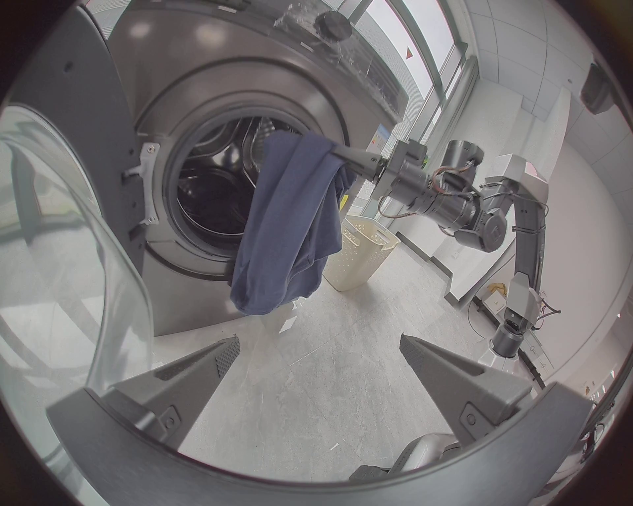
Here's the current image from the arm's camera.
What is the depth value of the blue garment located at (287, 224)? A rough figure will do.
23 cm.

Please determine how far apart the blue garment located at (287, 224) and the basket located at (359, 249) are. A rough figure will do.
59 cm.

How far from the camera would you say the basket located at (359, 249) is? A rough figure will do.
77 cm.

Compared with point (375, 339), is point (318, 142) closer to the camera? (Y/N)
Y.

